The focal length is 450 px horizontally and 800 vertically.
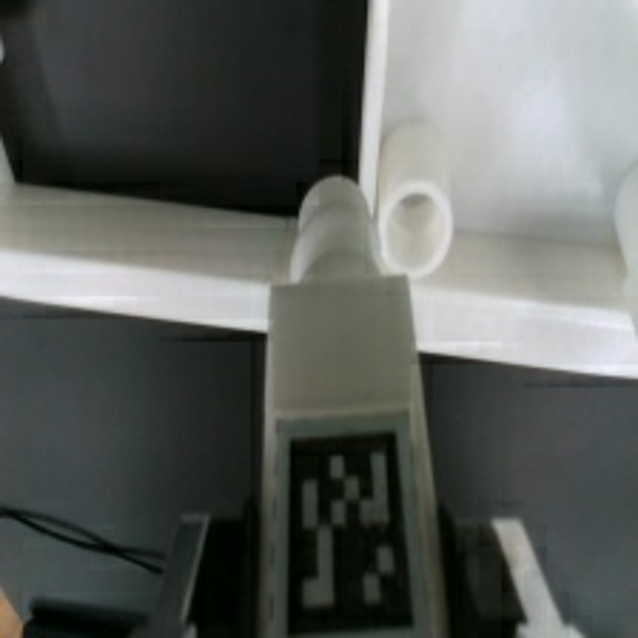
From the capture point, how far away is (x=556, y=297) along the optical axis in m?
0.22

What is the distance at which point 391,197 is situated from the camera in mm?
198

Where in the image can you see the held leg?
(348,400)

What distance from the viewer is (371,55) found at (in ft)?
0.56

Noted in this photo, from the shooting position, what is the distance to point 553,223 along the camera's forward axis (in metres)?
0.23

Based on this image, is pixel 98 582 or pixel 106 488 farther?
pixel 98 582

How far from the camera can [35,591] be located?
19.20 inches

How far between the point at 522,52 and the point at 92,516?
15.58 inches

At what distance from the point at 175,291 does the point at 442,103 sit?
14.2 centimetres

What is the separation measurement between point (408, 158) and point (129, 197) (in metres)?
0.15

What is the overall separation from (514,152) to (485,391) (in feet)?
0.34

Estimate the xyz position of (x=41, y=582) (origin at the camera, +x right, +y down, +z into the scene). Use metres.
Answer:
(-0.299, 0.160, 0.477)

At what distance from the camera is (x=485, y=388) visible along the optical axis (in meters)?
0.29

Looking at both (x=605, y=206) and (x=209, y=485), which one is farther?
(x=209, y=485)

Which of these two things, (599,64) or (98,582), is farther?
(98,582)

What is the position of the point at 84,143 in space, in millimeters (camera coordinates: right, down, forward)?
(-125, -50, 235)

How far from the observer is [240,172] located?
0.23m

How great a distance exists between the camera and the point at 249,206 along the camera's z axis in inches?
9.57
